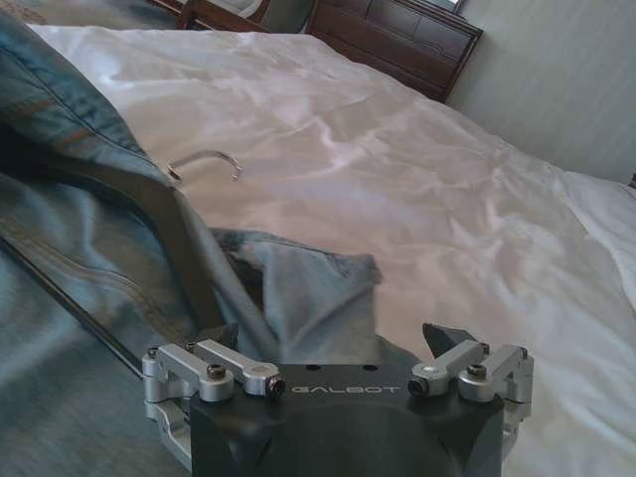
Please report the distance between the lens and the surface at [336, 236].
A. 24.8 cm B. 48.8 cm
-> B
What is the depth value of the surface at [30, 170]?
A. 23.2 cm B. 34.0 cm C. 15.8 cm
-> B
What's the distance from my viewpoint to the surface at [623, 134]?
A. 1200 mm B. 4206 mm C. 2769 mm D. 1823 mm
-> C
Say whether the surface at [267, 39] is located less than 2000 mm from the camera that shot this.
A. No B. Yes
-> B
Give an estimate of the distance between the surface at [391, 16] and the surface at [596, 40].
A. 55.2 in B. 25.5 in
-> A
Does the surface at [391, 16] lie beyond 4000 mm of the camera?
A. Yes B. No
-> B
